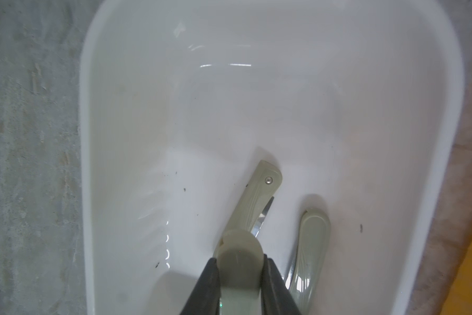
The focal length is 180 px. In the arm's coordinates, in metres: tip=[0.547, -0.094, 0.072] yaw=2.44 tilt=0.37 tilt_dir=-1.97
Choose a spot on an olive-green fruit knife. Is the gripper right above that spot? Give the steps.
Olive-green fruit knife: at (239, 259)
Where the gripper would land: (244, 264)
Offset right in the image ≈ -0.001 m
Offset up in the image ≈ 0.012 m
Image right, in the arm's axes = (cos(yaw), sin(yaw)) = (cos(2.44), sin(2.44)) = (-0.764, 0.645)
Image up, in the arm's axes = (-sin(yaw), cos(yaw)) = (-0.645, -0.764)
Move = offset right × image right + offset up × image up = -0.001 × (-0.764, 0.645) + 0.012 × (-0.645, -0.764) = (-0.007, -0.010) m
Target = tip + move = (0.547, -0.094) + (-0.007, -0.010) = (0.540, -0.104) m
Length of the move = √((-0.007)² + (-0.010)²) = 0.012 m
Lined up (within 0.02 m)? 0.012 < 0.02, so yes
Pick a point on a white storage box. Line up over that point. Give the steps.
White storage box: at (87, 163)
Where the gripper would land: (244, 264)
Offset right in the image ≈ -0.080 m
Offset up in the image ≈ 0.051 m
Image right, in the arm's axes = (cos(yaw), sin(yaw)) = (cos(2.44), sin(2.44)) = (-0.764, 0.645)
Image up, in the arm's axes = (-sin(yaw), cos(yaw)) = (-0.645, -0.764)
Move = offset right × image right + offset up × image up = -0.080 × (-0.764, 0.645) + 0.051 × (-0.645, -0.764) = (0.028, -0.091) m
Target = tip + move = (0.547, -0.094) + (0.028, -0.091) = (0.575, -0.185) m
Length of the move = √(0.028² + (-0.091)²) = 0.095 m
Already lined up (within 0.02 m)? 0.095 ≥ 0.02, so no
